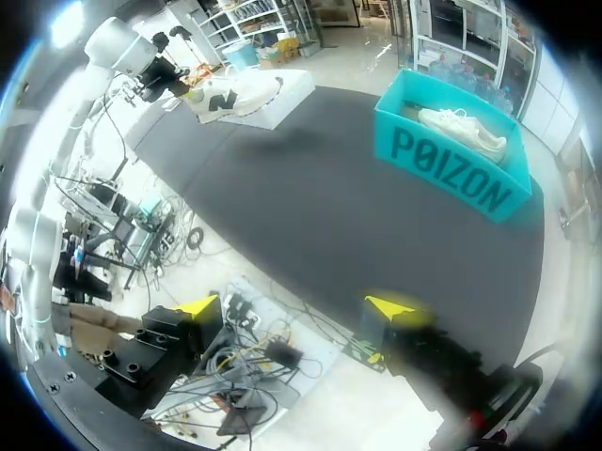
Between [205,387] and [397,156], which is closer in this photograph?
[397,156]

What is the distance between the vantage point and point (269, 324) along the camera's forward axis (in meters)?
1.019

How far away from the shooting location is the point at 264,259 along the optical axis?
46.6cm

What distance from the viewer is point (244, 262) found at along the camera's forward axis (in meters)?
1.327

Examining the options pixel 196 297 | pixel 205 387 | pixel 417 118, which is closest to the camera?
pixel 417 118

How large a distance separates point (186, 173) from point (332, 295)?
710 mm

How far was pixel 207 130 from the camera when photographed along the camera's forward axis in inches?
31.24

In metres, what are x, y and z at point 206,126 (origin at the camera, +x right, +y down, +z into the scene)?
(-0.430, -0.497, 0.813)

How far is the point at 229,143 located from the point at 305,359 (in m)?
1.101

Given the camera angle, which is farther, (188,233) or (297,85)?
(188,233)

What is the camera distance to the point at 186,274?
1467 mm

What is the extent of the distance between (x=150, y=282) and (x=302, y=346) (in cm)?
163.9

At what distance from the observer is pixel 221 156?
2.191 feet

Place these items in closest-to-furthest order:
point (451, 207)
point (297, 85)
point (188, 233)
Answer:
point (451, 207) → point (297, 85) → point (188, 233)

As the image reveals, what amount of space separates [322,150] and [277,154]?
0.137 meters

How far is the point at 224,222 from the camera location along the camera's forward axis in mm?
546

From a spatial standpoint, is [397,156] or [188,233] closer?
[397,156]

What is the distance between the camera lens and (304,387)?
0.835 meters

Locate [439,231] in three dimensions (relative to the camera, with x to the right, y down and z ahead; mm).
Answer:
(328, 8, 361)

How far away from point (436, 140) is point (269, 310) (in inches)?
42.66

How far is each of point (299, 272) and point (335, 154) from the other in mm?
329

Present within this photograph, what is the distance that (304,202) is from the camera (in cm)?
49.0

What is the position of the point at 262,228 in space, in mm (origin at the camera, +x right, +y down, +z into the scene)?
(-80, 2, 498)
